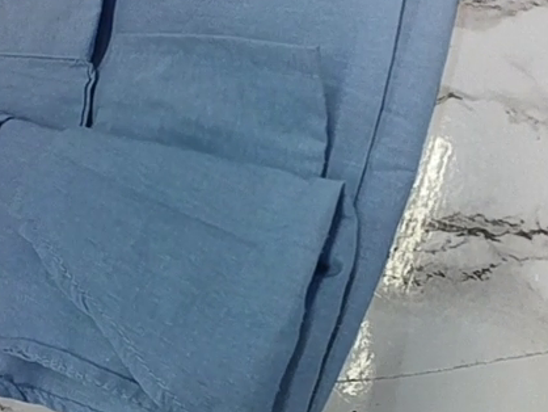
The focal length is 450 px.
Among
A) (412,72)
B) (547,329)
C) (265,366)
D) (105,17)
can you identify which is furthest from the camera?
(105,17)

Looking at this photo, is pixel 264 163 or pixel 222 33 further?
pixel 222 33

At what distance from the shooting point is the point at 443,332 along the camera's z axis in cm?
14.0

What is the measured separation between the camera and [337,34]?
0.164 meters

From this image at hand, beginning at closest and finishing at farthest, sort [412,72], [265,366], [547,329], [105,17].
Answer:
1. [265,366]
2. [547,329]
3. [412,72]
4. [105,17]

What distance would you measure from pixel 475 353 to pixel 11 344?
15.0 cm

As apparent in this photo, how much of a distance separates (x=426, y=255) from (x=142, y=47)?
0.136 metres

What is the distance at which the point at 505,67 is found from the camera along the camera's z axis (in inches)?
6.09

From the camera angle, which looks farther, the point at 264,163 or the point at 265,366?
the point at 264,163

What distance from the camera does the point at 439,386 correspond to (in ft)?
0.446

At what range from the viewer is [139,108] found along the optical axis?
17.3 cm

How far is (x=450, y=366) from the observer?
0.137 m

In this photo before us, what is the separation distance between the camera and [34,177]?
0.454 feet

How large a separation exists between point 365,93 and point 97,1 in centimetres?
12.8

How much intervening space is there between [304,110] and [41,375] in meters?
0.135

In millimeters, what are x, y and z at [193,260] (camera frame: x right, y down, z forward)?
(-22, 15, 122)

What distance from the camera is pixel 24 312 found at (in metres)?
0.125

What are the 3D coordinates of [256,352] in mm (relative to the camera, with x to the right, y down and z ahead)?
(-4, 37, 111)

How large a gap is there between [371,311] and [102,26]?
0.562 feet

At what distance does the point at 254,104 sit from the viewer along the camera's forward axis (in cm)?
15.4

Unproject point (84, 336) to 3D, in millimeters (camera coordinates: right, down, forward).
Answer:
(-54, 38, 118)

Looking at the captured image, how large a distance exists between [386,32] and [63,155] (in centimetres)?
12.5
